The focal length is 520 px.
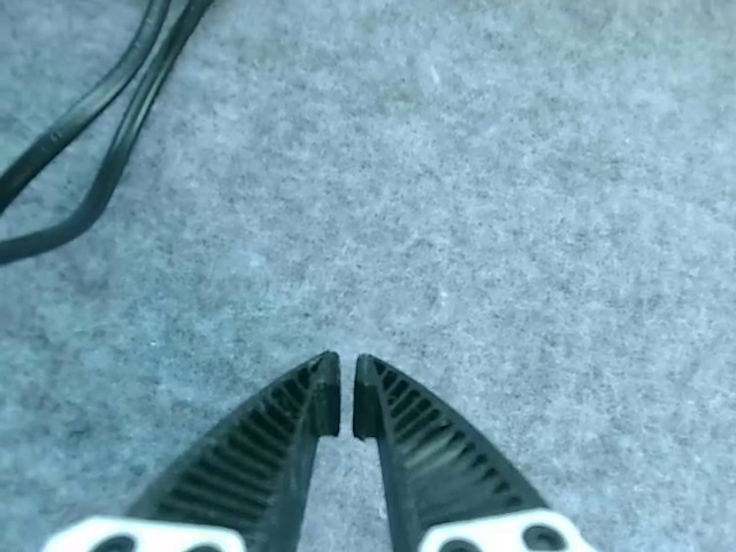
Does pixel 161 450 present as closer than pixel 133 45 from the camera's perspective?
Yes

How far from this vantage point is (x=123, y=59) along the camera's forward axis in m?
0.152

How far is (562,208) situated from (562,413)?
0.203 ft

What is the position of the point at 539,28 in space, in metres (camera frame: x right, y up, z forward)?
(0.054, 0.085, 0.178)

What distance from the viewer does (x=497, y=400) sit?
0.145m

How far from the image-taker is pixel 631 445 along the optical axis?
148 mm

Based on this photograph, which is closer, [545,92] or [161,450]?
[161,450]

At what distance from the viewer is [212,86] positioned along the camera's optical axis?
15.6cm

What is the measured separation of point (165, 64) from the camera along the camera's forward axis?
0.153m

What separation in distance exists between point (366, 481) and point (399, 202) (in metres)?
0.079

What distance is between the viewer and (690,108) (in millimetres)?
179

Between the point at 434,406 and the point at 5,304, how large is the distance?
113 mm

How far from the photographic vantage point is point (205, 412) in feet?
0.441

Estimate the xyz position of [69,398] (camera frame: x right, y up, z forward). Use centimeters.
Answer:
(-7.9, -3.1, 13.1)

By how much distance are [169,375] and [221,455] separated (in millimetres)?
52

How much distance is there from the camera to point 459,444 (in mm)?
94

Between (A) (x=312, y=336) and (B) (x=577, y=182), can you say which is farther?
(B) (x=577, y=182)

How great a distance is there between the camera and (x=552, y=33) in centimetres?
17.8

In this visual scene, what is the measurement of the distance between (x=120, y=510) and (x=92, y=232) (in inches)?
2.82

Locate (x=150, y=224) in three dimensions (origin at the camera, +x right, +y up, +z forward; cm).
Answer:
(-6.4, 1.4, 14.3)

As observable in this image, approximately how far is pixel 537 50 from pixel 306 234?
102mm
